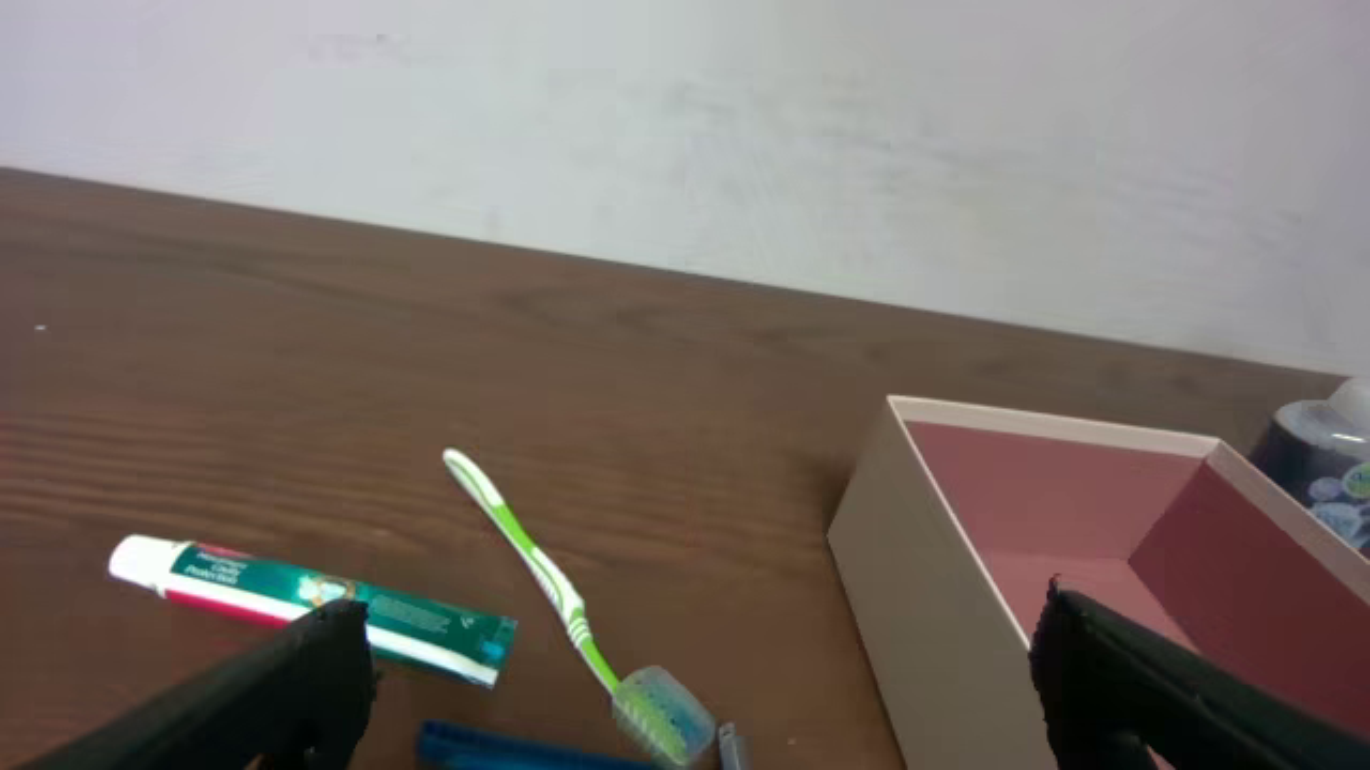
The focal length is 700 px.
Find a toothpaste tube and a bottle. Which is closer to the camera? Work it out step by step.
Toothpaste tube: pixel (225, 580), depth ≈ 25.1 cm
Bottle: pixel (1311, 452), depth ≈ 37.4 cm
Depths: 25.1 < 37.4
Answer: toothpaste tube
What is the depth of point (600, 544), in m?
0.331
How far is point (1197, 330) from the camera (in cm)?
71.4
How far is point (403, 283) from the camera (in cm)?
49.9
